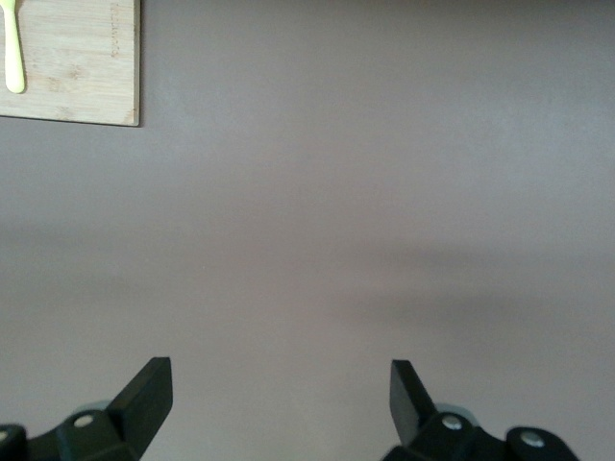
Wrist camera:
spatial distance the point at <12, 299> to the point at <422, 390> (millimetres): 684
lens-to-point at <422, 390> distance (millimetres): 124
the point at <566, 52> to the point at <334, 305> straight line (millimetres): 495
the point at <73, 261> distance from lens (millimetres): 571
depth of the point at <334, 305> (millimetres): 584
